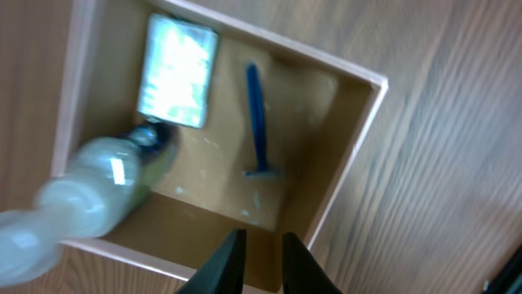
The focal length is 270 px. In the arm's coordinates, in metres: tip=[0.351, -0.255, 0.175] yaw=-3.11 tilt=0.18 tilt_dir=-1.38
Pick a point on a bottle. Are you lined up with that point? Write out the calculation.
Bottle: pixel (86, 199)
Spot straight below the gripper: (266, 131)
Offset right in the picture ≈ -0.108 m
Offset up in the picture ≈ -0.018 m
Picture right, in the arm's axes = (cos(yaw), sin(yaw)) = (cos(-3.11), sin(-3.11)) = (-1.000, -0.032)
Picture up, in the arm's axes = (-sin(yaw), cos(yaw)) = (0.032, -1.000)
Move = offset right * picture right + offset up * picture up = -0.108 * (-1.000, -0.032) + (-0.018) * (0.032, -1.000) = (0.107, 0.021) m
New position = tip + move = (0.351, -0.255) + (0.107, 0.021) = (0.458, -0.234) m
Distance to move = sqrt(0.107^2 + 0.021^2) = 0.109 m
Lined up (within 0.02 m)? 0.109 >= 0.02, so no
